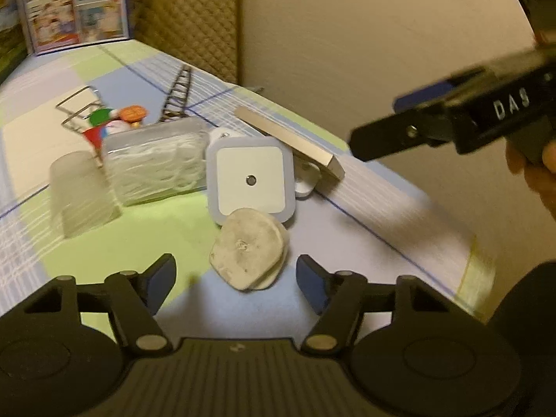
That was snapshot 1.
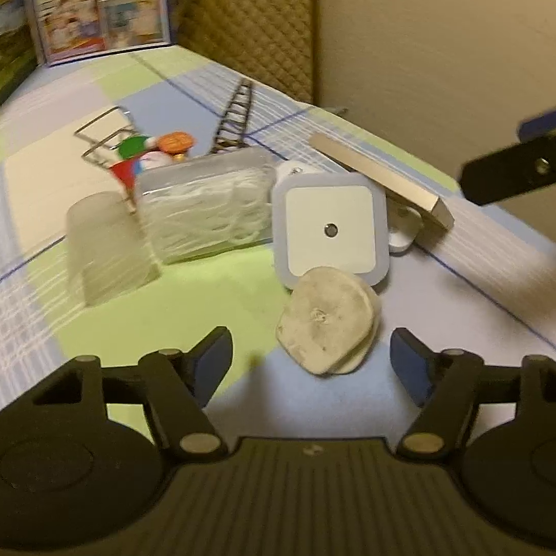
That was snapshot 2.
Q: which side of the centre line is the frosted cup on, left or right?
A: Left.
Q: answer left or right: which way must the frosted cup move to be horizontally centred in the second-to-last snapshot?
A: Right.
